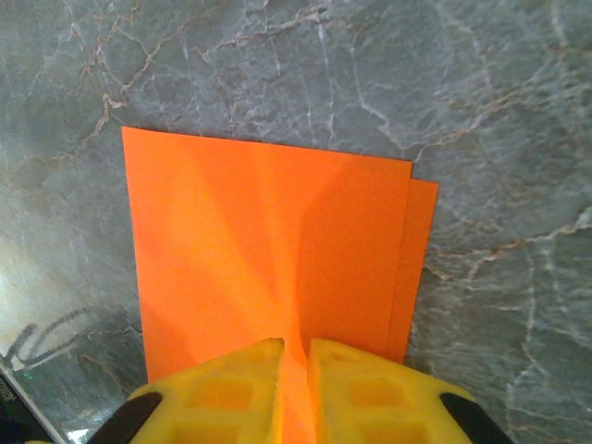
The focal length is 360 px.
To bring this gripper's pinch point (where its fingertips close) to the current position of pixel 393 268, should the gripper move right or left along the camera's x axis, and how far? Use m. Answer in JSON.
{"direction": "right", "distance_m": 0.019}

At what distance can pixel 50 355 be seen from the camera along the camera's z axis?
0.229m

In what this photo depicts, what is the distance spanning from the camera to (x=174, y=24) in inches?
3.77

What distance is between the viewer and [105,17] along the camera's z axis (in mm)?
113

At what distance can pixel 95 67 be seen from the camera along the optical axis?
123 millimetres

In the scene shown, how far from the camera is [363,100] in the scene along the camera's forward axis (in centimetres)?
7.0

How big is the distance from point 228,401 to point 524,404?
5.6cm

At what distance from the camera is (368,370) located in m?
0.073

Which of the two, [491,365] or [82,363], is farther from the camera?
[82,363]

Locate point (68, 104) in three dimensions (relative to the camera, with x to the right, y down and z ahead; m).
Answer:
(-0.090, -0.045, 0.139)

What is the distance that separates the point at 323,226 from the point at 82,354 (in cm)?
18.1

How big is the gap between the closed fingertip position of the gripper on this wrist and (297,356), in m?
0.002

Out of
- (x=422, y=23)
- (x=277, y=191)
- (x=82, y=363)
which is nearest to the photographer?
(x=422, y=23)

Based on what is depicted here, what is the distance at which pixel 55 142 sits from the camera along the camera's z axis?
0.506 ft

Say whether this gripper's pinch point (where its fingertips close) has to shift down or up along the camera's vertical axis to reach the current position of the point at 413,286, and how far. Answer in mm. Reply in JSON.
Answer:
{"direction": "up", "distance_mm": 22}

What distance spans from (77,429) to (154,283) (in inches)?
7.10

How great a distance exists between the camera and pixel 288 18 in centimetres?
7.6

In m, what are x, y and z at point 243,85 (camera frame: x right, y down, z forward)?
(-0.013, -0.032, 0.087)

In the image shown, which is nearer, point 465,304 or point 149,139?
point 465,304

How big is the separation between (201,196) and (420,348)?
0.068 meters

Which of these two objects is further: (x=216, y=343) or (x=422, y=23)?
(x=216, y=343)

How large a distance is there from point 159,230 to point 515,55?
105 mm

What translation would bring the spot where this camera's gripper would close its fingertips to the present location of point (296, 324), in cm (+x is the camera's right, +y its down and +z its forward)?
(-0.1, -0.8, -0.1)

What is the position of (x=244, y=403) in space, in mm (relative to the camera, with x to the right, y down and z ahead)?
(-10, 34, 67)

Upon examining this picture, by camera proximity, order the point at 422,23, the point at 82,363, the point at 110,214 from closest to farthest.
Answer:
the point at 422,23, the point at 110,214, the point at 82,363

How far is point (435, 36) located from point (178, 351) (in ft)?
0.402

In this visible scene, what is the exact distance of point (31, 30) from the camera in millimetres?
143
